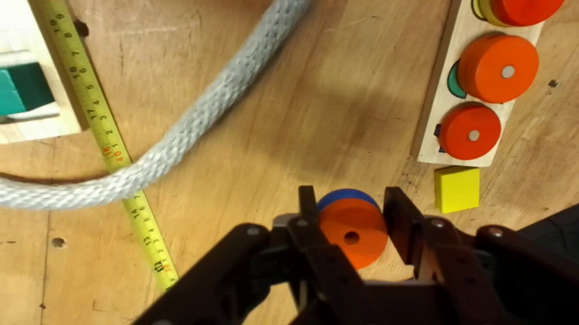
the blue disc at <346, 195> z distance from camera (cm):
17
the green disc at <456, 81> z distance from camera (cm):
21
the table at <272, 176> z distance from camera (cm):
24
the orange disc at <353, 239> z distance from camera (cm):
16
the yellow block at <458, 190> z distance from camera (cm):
24
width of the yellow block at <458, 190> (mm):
31
